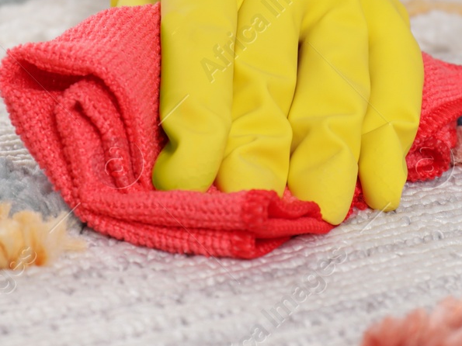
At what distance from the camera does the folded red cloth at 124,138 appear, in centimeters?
53.2
